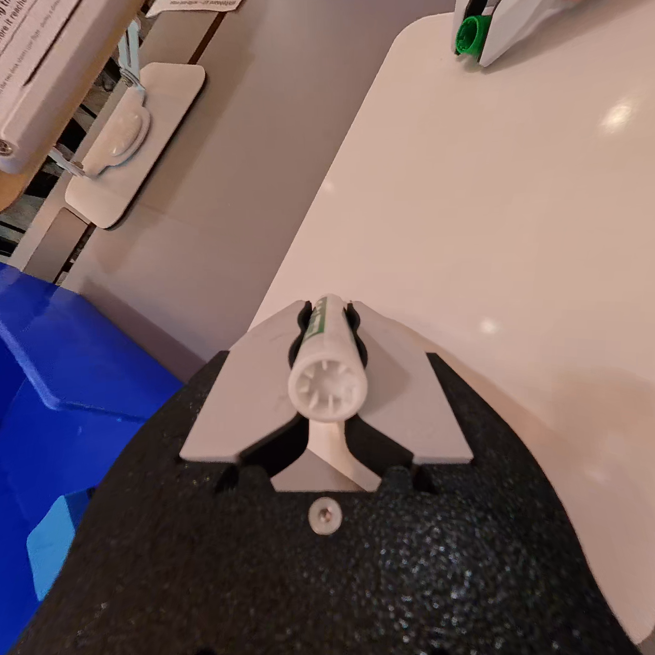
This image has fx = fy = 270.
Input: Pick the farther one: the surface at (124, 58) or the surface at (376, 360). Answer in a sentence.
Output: Of the pair the surface at (124, 58) and the surface at (376, 360), the one farther out is the surface at (124, 58).
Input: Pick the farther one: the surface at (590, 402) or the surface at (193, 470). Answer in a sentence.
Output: Of the pair the surface at (590, 402) and the surface at (193, 470), the one farther out is the surface at (590, 402).
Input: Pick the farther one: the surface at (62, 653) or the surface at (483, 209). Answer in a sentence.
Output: Of the pair the surface at (62, 653) and the surface at (483, 209), the one farther out is the surface at (483, 209).
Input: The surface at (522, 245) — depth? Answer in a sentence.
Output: The surface at (522, 245) sits 0.149 meters from the camera.
